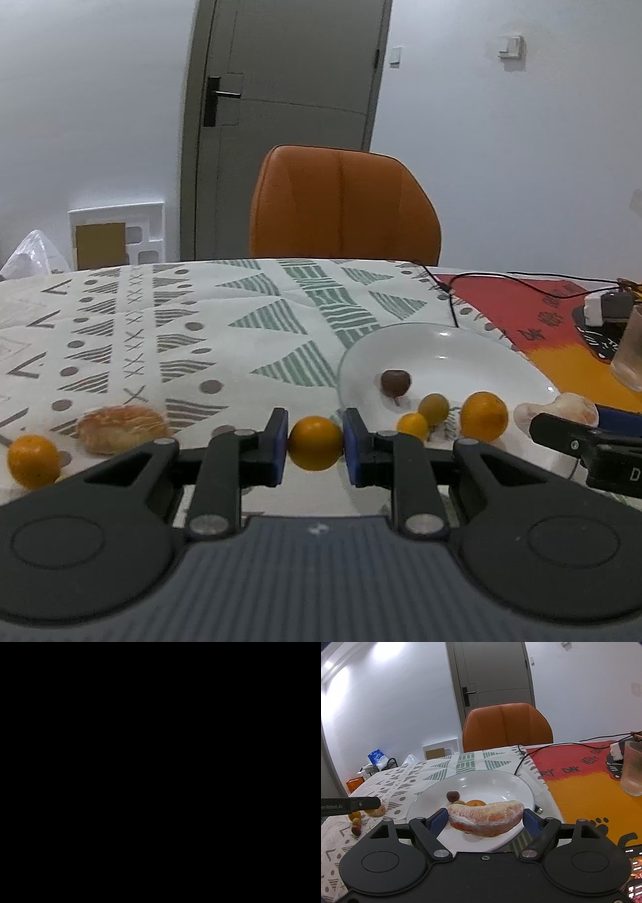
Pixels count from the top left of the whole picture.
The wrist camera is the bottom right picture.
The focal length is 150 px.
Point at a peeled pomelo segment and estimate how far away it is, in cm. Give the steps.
Location: (485, 817)
Edge pixels: (448, 821), (522, 818)
Apparent span = √((522 − 448)² + (821 − 818)²) = 74 px
Actual span ≈ 6.5 cm
Depth = focal length × actual span / apparent span = 150 × 6.5 / 74 = 13.2 cm
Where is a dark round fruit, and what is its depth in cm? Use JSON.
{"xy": [452, 796], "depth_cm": 27.5}
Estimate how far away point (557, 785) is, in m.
0.293
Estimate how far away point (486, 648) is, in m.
1.233
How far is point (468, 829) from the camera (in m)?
0.118
